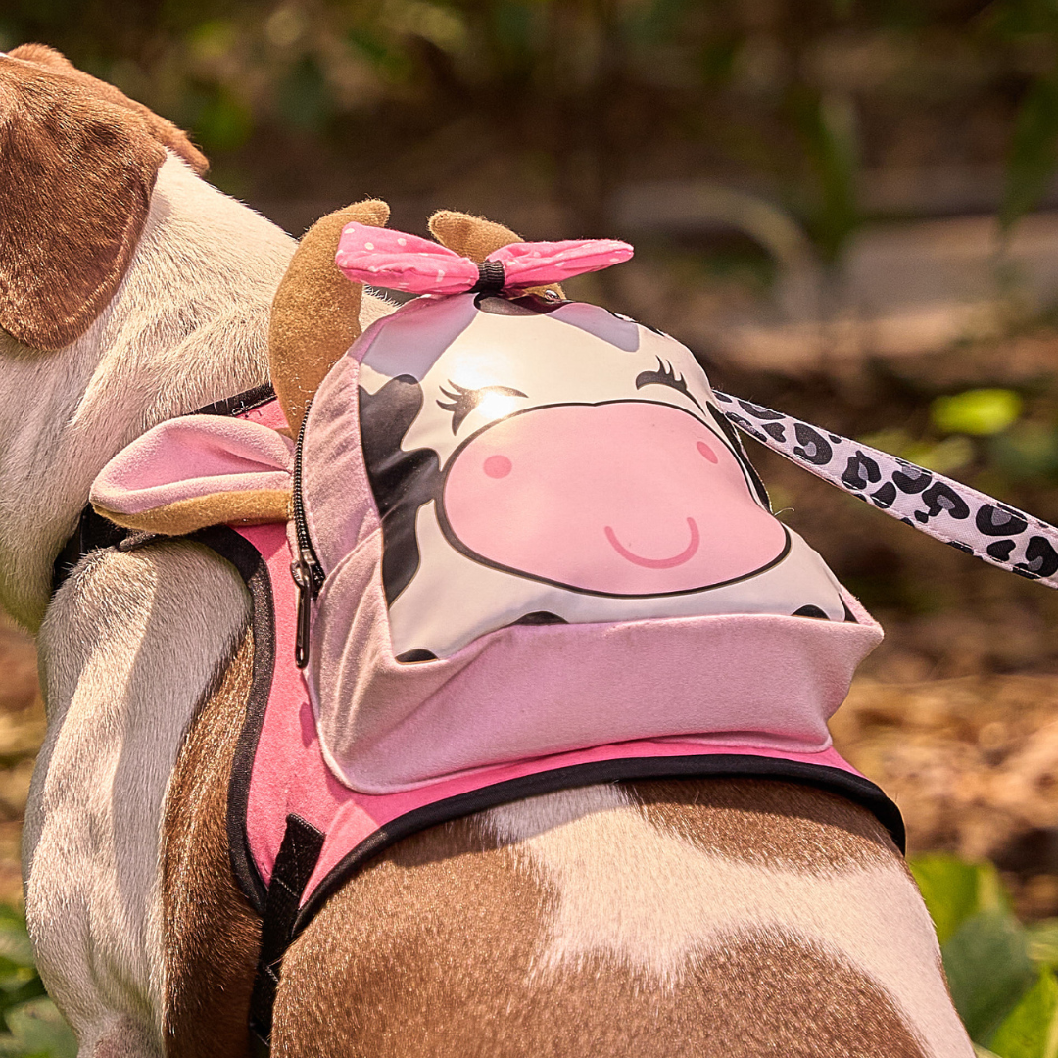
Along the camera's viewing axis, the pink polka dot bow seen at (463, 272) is fifty-eight centimetres out.
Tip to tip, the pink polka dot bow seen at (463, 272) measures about nine centimetres.
